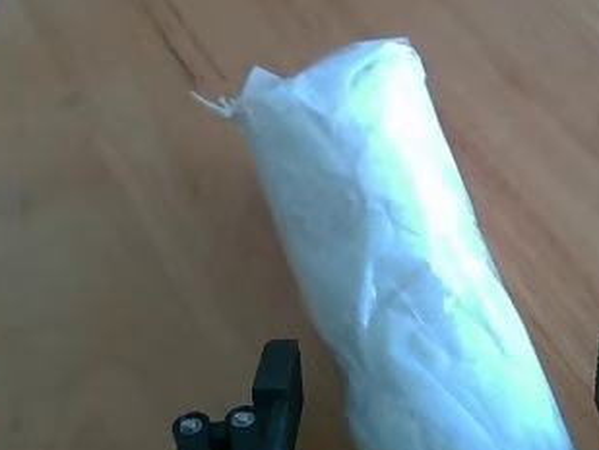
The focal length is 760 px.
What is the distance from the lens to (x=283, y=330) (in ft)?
0.678

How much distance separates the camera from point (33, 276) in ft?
0.738

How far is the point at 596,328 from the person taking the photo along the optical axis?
0.636ft

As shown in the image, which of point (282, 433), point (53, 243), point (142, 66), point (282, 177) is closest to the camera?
point (282, 433)

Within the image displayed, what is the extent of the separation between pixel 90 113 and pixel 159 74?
2.4 cm

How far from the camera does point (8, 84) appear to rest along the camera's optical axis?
255mm

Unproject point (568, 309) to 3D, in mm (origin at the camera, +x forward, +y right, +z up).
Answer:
(197, 71, -22)

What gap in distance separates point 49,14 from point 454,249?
0.176 m

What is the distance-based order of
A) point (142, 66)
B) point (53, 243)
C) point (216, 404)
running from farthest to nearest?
point (142, 66) > point (53, 243) > point (216, 404)

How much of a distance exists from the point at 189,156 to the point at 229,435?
10.8cm

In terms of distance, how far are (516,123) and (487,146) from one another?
0.012 metres

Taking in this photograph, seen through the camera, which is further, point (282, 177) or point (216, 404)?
point (216, 404)

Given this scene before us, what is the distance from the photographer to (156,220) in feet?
0.743

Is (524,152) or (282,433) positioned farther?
(524,152)

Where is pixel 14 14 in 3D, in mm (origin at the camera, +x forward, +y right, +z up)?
(268, -96, 72)

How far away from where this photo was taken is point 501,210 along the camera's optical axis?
211 millimetres

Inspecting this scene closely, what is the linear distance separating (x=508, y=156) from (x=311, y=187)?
7.4cm

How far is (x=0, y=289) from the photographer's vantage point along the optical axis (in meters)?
0.224

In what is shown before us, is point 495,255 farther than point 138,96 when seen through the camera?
No

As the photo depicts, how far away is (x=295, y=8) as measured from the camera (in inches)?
9.91

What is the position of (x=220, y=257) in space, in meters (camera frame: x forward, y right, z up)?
(0.218, -0.021, -0.008)

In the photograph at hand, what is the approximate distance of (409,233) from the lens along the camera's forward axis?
0.161 m

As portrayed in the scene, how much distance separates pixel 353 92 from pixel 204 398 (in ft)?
0.287
